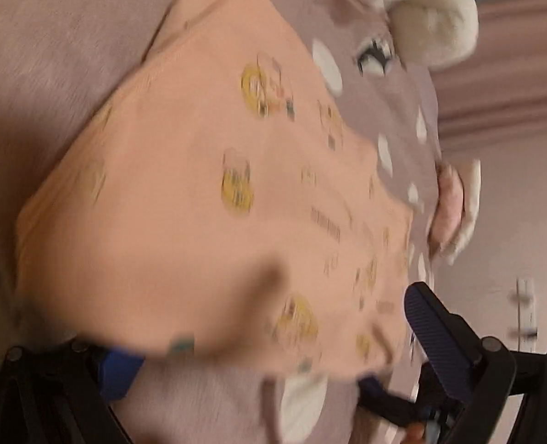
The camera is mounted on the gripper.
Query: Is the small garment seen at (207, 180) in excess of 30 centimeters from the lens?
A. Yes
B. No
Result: B
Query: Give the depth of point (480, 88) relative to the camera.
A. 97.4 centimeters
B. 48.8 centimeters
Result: A
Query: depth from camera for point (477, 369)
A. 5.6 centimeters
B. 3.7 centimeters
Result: A
